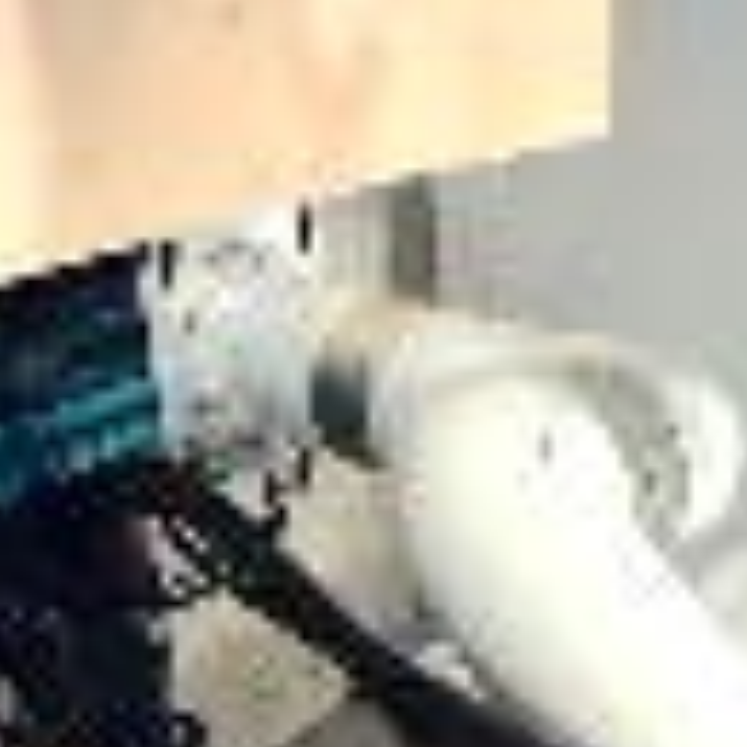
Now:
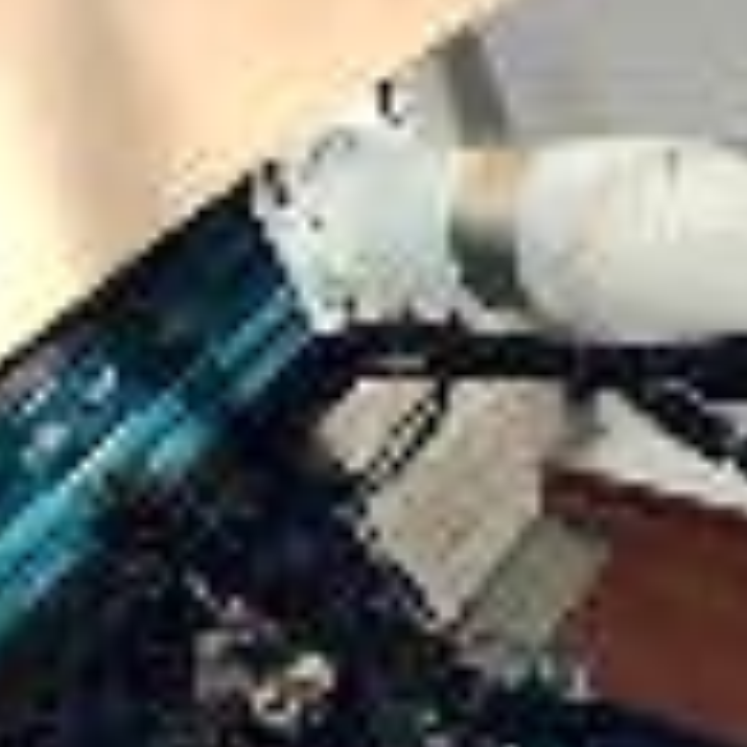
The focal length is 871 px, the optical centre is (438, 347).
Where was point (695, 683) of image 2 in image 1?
out of view
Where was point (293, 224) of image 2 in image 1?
[170, 315]
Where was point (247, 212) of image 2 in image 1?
[131, 284]
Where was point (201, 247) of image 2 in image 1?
[75, 302]
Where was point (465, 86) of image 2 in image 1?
[403, 256]
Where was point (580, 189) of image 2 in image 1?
[446, 354]
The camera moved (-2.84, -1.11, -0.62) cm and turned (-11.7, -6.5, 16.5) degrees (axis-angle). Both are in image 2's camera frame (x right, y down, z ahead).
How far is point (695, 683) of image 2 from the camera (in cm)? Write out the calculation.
In image 1: out of view, so can't triangulate
Depth ≈ 148.6 cm
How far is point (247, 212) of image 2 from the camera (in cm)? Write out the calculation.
In image 1: (131, 284)
Lens distortion: too large to triangulate
Depth ≈ 49.6 cm
